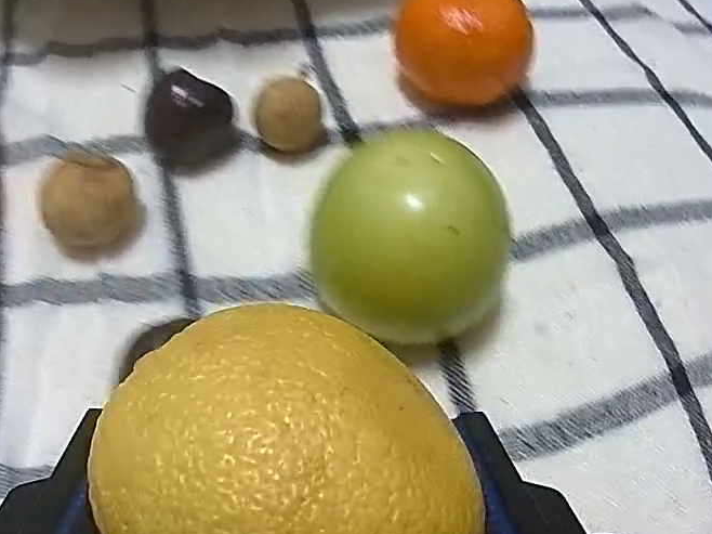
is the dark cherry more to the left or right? left
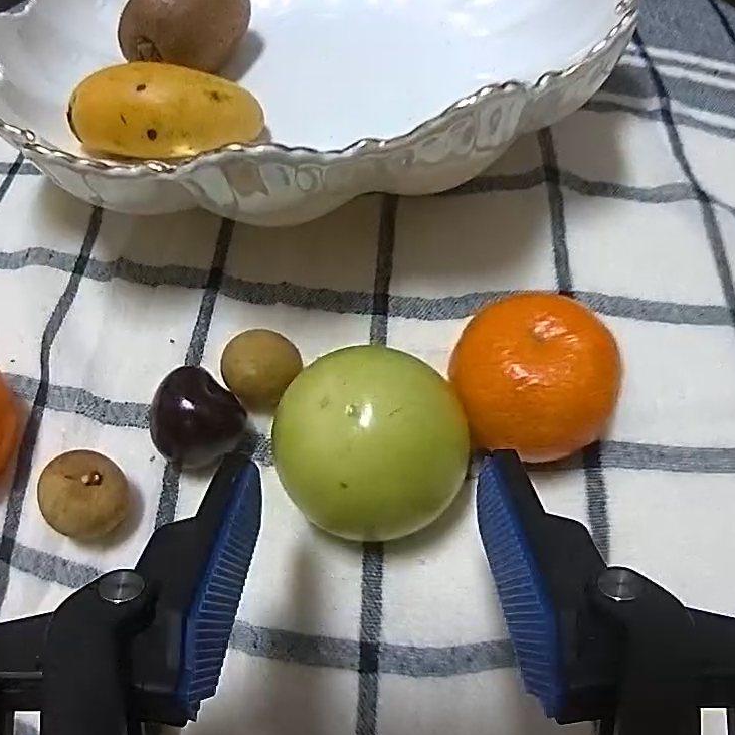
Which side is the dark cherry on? left
